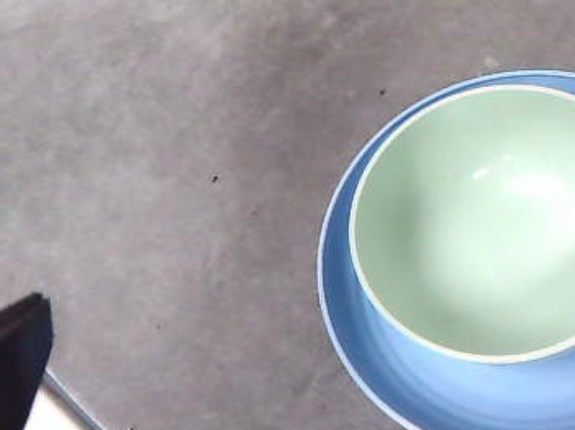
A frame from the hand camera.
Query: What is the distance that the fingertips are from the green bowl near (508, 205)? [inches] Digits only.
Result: 11.2
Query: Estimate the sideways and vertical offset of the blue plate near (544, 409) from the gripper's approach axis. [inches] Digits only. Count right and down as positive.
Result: [3.9, 6.3]
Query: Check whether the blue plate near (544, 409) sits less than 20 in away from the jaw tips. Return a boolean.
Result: true
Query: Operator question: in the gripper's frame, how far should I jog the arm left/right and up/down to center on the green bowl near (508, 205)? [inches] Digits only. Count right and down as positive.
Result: [3.8, 4.0]
